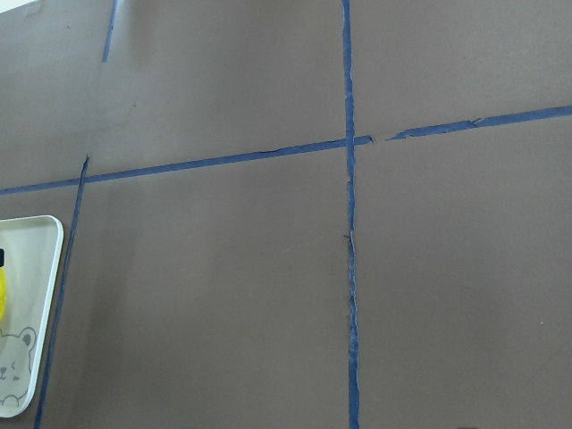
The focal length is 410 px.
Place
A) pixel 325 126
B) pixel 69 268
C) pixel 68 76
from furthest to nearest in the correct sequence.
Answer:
pixel 68 76 → pixel 69 268 → pixel 325 126

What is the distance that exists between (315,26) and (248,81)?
0.362ft

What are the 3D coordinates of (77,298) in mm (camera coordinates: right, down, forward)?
(-278, 114, 547)

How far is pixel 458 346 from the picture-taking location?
0.371m

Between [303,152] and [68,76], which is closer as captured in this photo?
[303,152]

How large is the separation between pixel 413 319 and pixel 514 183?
16.1cm

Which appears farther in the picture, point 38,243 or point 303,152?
point 38,243

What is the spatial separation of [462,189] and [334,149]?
0.471ft

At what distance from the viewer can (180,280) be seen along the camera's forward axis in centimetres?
49.8

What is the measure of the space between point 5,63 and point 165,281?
0.594m

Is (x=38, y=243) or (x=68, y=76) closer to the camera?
(x=38, y=243)

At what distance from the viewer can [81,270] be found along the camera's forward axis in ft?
1.831

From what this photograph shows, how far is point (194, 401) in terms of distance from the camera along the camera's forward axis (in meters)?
0.447

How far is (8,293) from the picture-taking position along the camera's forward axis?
0.594 metres

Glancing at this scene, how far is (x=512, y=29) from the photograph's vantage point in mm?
436

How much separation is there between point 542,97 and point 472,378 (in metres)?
0.277

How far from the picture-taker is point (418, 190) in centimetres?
42.4

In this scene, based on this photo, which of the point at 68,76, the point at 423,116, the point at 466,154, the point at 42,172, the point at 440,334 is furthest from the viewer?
the point at 68,76

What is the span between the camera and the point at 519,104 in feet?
1.352

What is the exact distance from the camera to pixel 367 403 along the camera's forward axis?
384mm

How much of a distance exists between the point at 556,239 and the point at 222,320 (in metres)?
0.340

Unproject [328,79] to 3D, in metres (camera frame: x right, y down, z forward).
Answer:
(0.050, -0.162, 0.502)

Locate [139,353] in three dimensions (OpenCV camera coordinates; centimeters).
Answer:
(-17.4, 16.6, 48.9)
